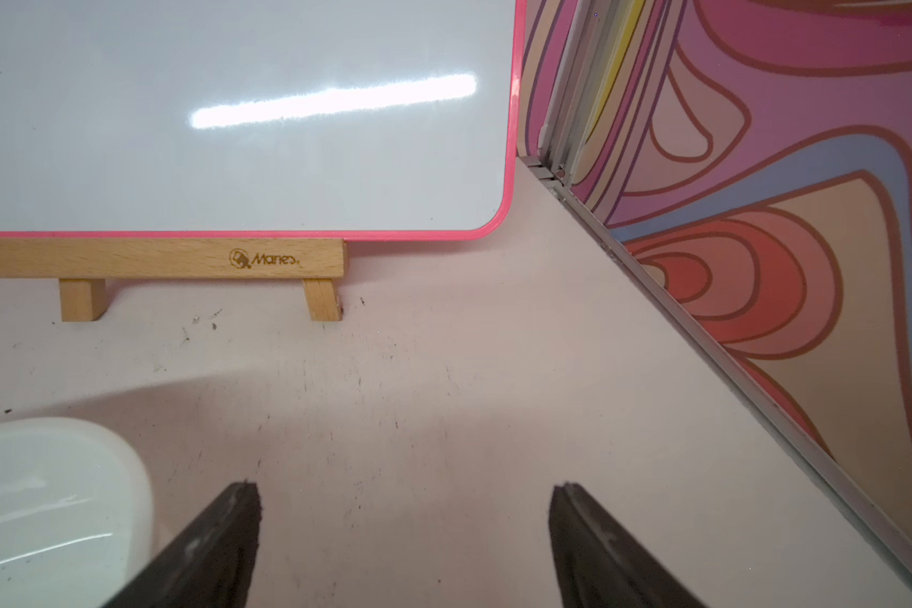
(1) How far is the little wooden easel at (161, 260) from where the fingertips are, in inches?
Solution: 7.2 inches
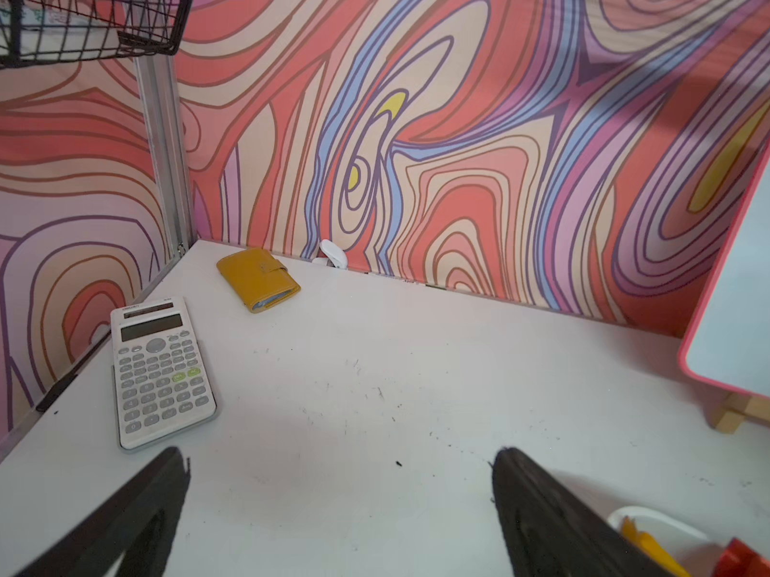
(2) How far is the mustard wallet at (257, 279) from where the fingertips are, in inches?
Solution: 15.0 inches
